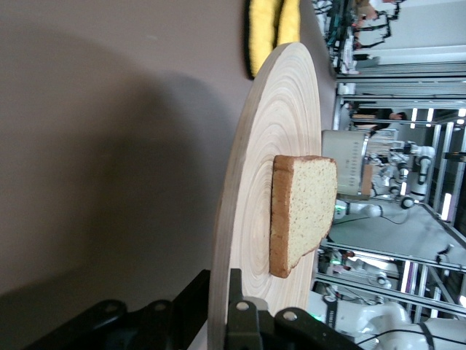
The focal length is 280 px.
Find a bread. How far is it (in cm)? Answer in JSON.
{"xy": [304, 180], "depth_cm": 23.4}
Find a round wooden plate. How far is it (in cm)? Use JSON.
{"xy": [280, 116], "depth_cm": 21.8}
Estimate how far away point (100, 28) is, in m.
0.165
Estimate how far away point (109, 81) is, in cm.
17.5
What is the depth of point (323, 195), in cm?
26.6
